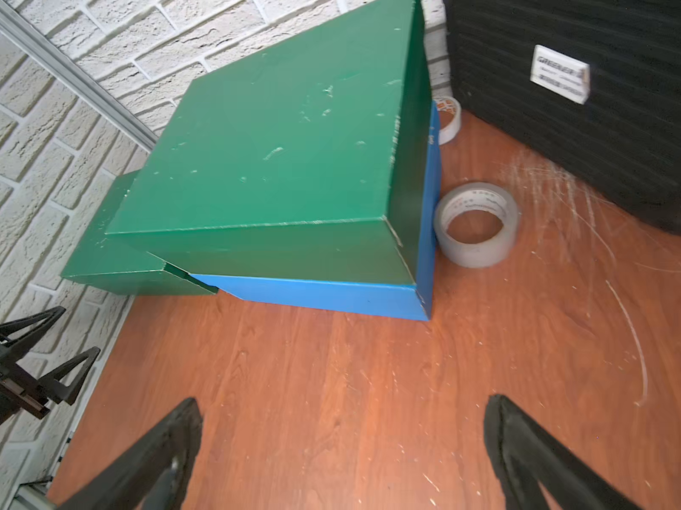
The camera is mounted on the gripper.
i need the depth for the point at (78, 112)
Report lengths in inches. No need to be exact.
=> around 27 inches
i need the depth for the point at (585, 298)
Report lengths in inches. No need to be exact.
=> around 12 inches
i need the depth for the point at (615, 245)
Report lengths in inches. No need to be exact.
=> around 13 inches
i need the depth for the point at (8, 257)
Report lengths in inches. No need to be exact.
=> around 23 inches
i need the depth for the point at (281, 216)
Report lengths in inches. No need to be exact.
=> around 9 inches
